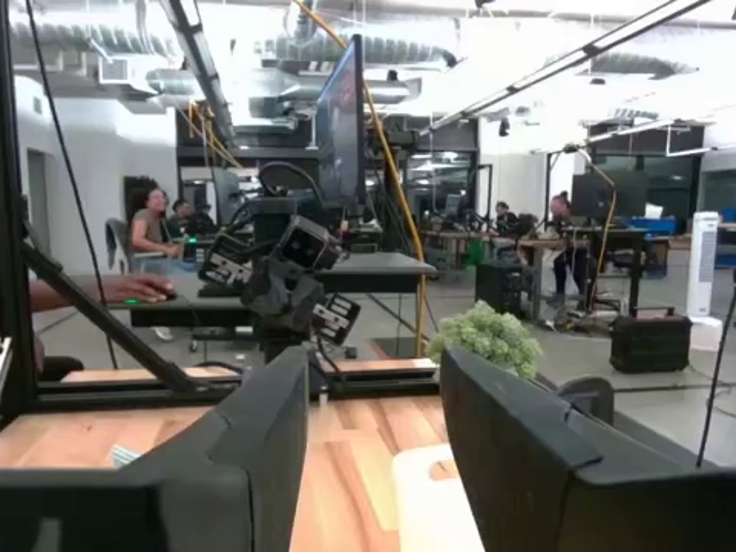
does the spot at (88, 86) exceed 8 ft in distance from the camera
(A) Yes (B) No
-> A
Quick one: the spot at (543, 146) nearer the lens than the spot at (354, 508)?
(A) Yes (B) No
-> B
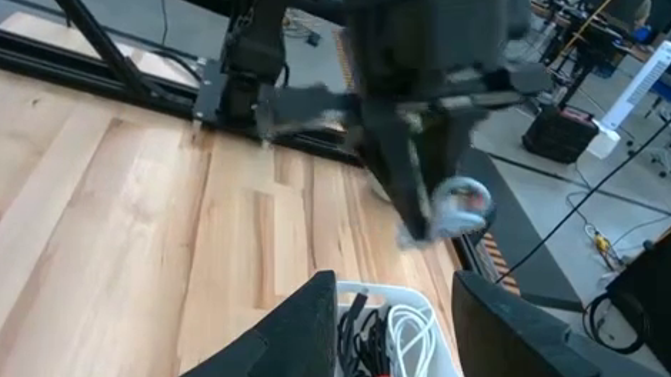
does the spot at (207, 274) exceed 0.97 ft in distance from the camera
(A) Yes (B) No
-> A
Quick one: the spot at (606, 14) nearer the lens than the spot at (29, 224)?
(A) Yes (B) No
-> B
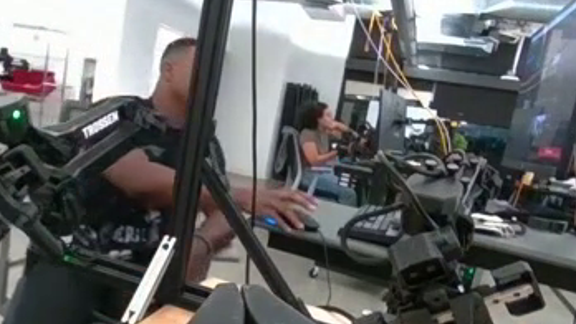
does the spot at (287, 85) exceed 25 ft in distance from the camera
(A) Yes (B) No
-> B
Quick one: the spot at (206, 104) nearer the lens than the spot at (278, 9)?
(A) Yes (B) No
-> A
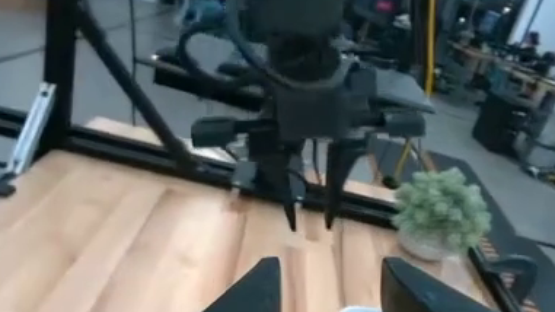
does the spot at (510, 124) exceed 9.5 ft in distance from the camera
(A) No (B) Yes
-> B
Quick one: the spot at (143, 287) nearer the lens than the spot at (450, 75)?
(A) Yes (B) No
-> A
